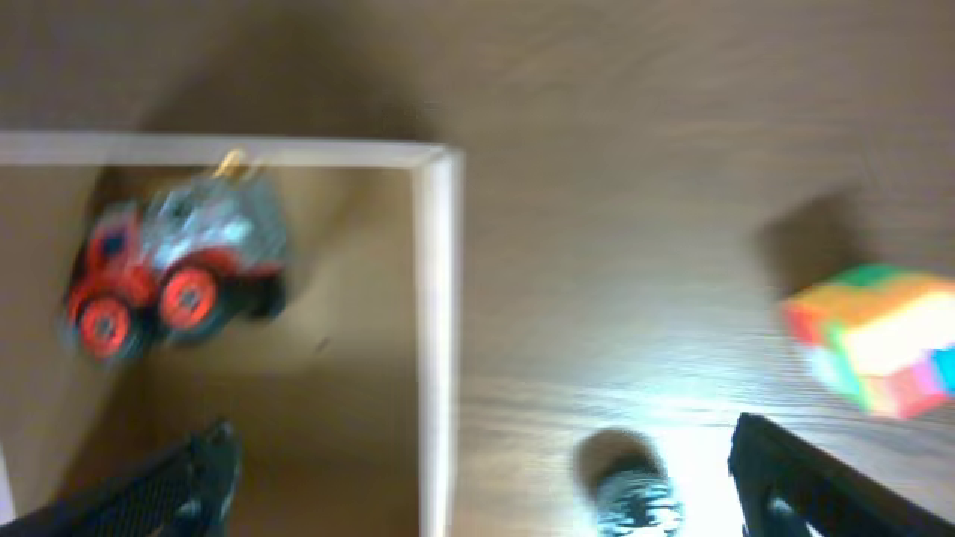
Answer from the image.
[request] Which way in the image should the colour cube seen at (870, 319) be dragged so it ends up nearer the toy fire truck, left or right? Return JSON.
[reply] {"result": "left"}
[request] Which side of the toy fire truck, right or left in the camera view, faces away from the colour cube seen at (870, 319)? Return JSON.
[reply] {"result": "left"}
